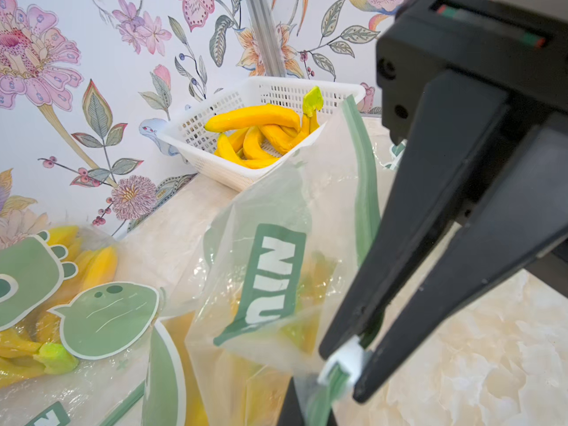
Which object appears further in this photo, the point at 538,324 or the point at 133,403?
the point at 133,403

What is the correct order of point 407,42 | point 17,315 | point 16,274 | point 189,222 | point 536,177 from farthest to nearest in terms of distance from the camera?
point 189,222 → point 16,274 → point 17,315 → point 407,42 → point 536,177

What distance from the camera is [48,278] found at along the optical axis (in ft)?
1.376

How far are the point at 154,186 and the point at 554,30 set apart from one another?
65.8 centimetres

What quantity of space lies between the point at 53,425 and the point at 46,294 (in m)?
0.151

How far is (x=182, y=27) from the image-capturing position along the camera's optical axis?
620mm

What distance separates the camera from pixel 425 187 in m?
0.066

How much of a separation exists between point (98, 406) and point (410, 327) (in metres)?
0.405

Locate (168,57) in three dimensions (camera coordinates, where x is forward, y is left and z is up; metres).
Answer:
(0.609, 0.221, 0.282)

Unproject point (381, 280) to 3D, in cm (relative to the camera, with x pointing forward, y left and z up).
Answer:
(6.8, -2.3, -1.5)

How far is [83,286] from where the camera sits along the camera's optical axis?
0.433 meters

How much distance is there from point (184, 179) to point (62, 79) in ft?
0.852

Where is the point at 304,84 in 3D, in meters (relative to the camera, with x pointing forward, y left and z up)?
(0.578, -0.042, 0.231)

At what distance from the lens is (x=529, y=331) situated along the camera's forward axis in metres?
0.262

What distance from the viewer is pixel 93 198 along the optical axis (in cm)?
55.5

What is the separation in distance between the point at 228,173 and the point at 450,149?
46.0 cm

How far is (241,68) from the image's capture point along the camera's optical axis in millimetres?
749

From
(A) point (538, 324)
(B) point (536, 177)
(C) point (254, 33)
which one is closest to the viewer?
(B) point (536, 177)

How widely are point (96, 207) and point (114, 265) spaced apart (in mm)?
123

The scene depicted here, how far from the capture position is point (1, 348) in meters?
0.365

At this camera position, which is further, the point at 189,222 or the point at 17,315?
the point at 189,222

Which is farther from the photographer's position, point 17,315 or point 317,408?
point 17,315

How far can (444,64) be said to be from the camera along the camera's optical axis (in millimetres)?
71
